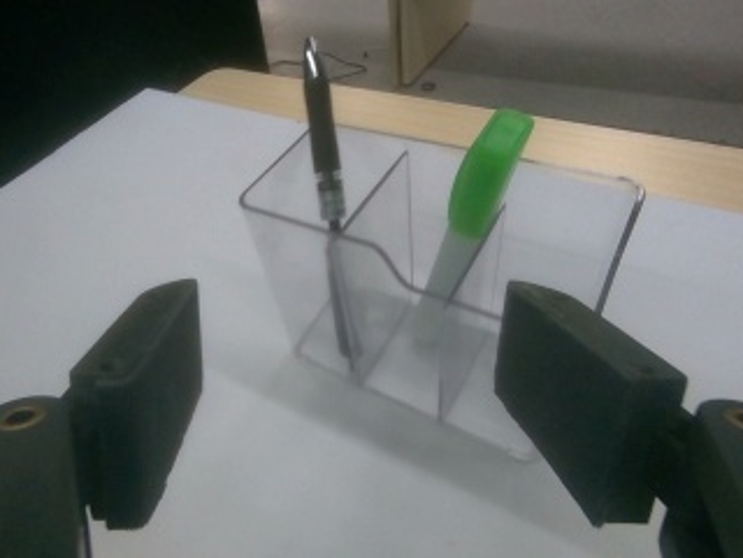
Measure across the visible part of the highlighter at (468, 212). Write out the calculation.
Physical size ≈ 8.3 cm
Edges: (418, 337), (511, 109)
Size in pixels = √((511 - 418)² + (337 - 109)²) = 246 px
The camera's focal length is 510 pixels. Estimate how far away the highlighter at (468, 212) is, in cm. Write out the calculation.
Depth = focal length · physical size / size in pixels = 510 · 8.3 / 246 = 17.2 cm
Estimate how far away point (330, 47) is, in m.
2.064
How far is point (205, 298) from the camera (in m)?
0.304
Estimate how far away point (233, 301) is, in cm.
29.8
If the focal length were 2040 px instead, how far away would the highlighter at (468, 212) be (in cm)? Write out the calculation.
Depth = focal length · physical size / size in pixels = 2040 · 8.3 / 246 = 68.8 cm
